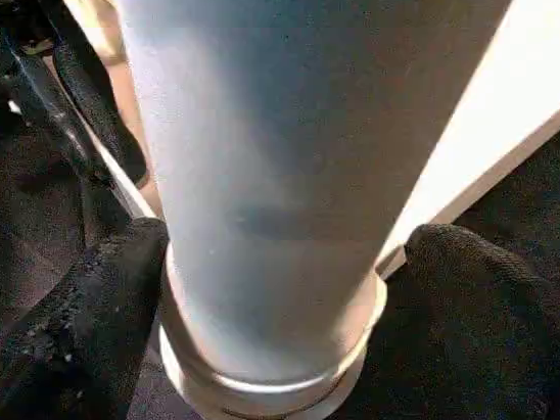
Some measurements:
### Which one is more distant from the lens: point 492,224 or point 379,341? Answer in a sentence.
The more distant is point 492,224.

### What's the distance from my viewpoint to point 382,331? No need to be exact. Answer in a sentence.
It's roughly 18 cm from the lens.

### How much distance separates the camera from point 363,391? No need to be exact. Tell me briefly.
About 16 cm from the camera.

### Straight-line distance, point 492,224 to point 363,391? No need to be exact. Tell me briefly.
Close to 12 cm.

